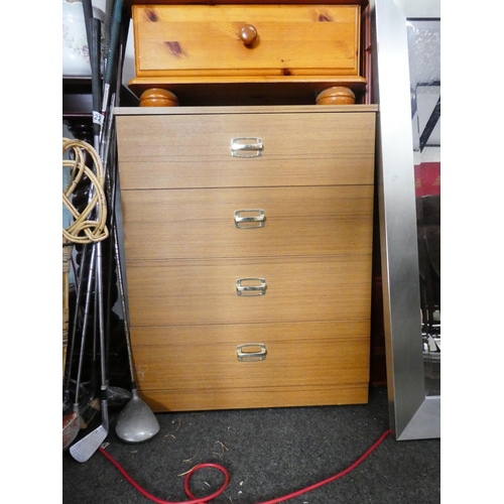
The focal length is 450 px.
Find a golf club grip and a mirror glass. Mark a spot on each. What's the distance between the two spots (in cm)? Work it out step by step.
Golf club grip: pixel (96, 73), depth ≈ 107.8 cm
Mirror glass: pixel (425, 181), depth ≈ 106.4 cm
Offset in the image plane ≈ 83.2 cm
Depth offset = 107.8 − 106.4 = 1.4 cm
Straight-line distance = √(offset in the image plane² + depth offset²) = √(83.2² + 1.4²) = 83.2 cm
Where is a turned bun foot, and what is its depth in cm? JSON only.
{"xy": [336, 96], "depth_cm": 110.7}
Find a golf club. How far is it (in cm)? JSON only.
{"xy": [102, 429], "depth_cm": 104.8}
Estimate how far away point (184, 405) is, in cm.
114.9
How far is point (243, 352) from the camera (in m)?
1.135
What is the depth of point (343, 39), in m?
1.090
